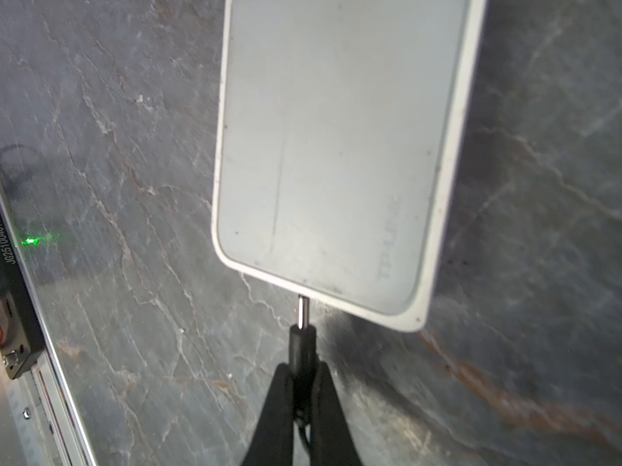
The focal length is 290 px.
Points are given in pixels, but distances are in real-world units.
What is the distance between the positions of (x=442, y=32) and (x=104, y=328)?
8.85 inches

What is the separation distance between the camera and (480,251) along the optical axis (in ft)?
0.270

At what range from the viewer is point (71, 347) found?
211 millimetres

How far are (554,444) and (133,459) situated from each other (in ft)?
0.712

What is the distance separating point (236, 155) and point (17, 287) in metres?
0.277

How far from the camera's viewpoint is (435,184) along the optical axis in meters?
0.066

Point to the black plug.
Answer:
(302,340)

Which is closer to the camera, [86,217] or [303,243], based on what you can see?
[303,243]

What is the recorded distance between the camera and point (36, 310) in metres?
0.238

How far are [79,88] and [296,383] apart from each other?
0.663 ft

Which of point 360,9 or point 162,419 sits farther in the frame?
point 162,419

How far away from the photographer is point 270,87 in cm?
8.4

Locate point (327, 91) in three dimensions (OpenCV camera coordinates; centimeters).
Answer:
(0.4, -3.6, 7.6)

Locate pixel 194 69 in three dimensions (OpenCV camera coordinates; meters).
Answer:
(-0.051, -0.067, 0.122)

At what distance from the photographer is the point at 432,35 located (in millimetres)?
62

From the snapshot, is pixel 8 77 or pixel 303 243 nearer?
pixel 303 243

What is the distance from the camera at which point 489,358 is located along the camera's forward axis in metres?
0.085

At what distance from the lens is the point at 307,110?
3.13 inches
